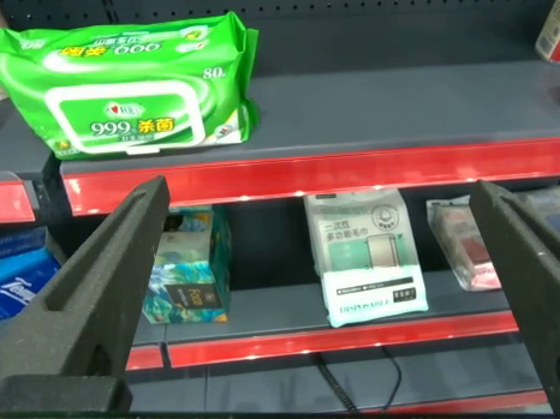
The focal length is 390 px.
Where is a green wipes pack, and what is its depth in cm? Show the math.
Location: (120, 76)
Endpoints: (10, 96), (250, 79)
Span in the image = √((250 − 10)² + (96 − 79)²) = 241 px
Actual span ≈ 19.1 cm
Depth = focal length × actual span ÷ span in the image = 390 × 19.1 ÷ 241 = 30.9 cm
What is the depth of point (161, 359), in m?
0.690
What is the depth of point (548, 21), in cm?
47.6
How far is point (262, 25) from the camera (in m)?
0.549
